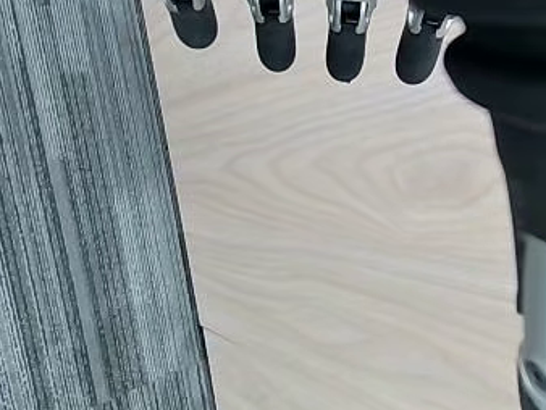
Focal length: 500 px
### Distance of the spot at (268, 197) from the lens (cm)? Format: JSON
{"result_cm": 49.9}

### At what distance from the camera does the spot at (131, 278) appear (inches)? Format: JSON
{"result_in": 26.4}

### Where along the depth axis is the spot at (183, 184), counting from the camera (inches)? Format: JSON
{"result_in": 25.0}

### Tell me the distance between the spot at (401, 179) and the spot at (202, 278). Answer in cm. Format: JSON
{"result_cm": 39.2}

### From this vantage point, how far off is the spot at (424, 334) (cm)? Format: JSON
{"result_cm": 37.0}

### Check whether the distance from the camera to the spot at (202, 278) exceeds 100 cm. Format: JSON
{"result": false}

